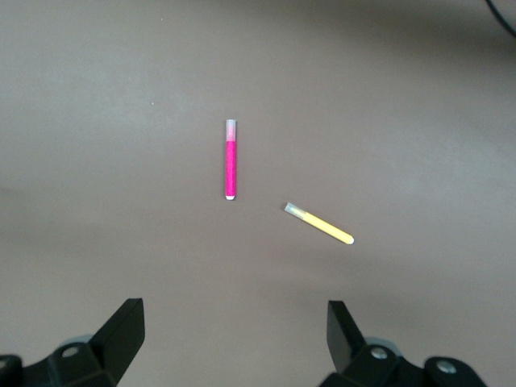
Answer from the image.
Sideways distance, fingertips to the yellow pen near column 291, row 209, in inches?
3 inches to the right
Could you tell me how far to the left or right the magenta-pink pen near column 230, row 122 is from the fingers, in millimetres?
35 millimetres to the left
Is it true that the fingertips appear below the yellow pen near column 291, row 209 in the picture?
yes
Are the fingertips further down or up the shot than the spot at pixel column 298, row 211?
down
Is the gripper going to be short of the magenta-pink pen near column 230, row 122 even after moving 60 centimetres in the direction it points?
no
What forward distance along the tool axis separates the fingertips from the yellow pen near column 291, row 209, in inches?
~15 inches
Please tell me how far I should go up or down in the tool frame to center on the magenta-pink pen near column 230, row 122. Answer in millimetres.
137 millimetres up
